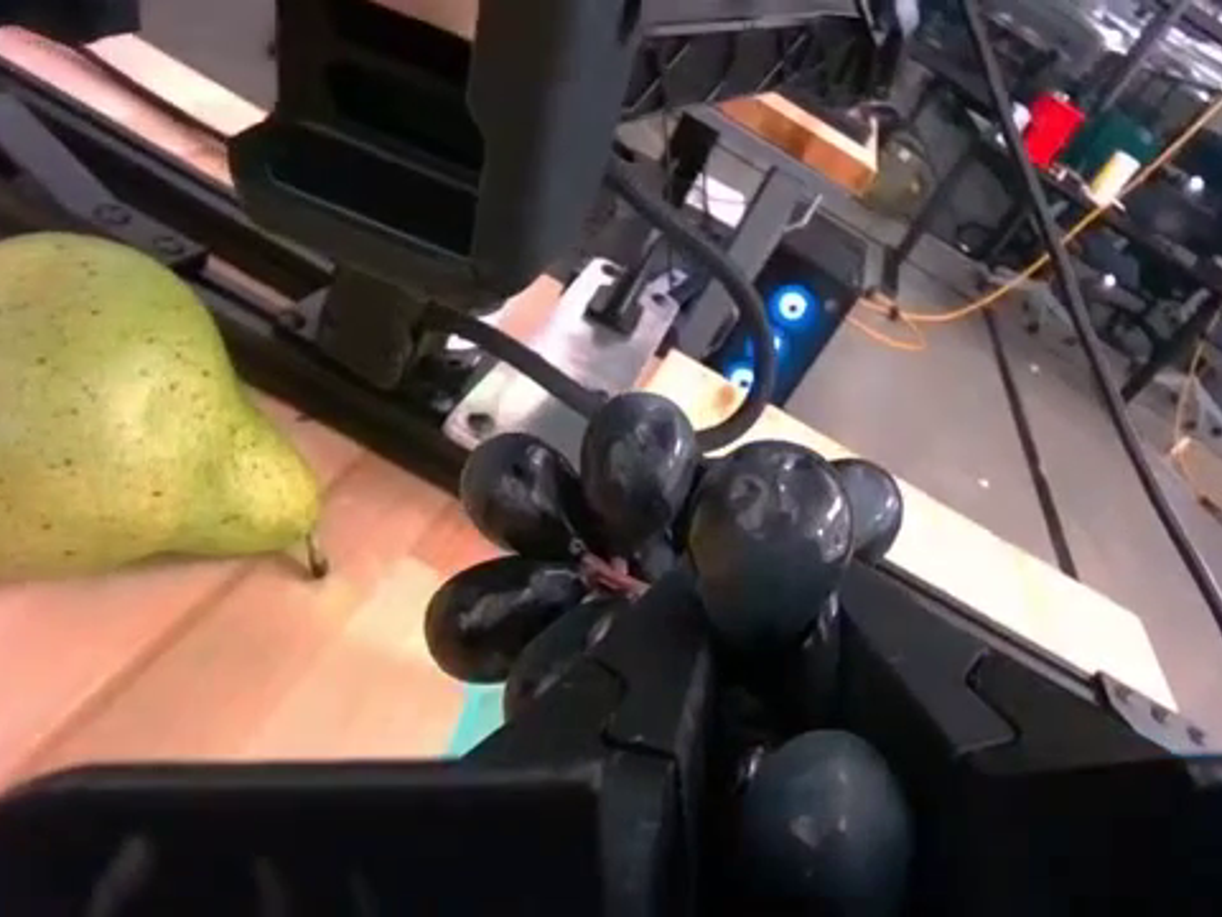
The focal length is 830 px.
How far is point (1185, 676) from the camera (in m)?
2.377
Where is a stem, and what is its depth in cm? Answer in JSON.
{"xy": [609, 571], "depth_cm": 11.6}
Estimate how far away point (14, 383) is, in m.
0.165
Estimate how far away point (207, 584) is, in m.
0.219
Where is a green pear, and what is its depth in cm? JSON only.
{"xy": [64, 406], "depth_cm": 16.7}
